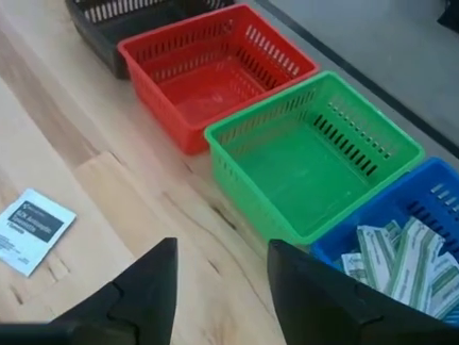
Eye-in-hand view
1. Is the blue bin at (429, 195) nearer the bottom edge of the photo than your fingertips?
No
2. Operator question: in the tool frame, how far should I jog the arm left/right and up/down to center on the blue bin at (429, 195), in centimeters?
Right by 19.4 centimeters, down by 4.9 centimeters
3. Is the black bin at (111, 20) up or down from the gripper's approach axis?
Up
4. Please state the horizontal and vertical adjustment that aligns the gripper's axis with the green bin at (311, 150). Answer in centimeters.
Right by 10.7 centimeters, down by 2.5 centimeters
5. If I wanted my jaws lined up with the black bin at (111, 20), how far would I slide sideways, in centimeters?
Left by 10.2 centimeters
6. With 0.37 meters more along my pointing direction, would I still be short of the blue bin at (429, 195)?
No
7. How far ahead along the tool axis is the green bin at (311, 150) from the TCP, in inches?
9.3 inches
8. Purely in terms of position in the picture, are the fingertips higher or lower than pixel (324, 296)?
Higher
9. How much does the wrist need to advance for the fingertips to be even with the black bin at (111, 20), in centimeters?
33.6 centimeters
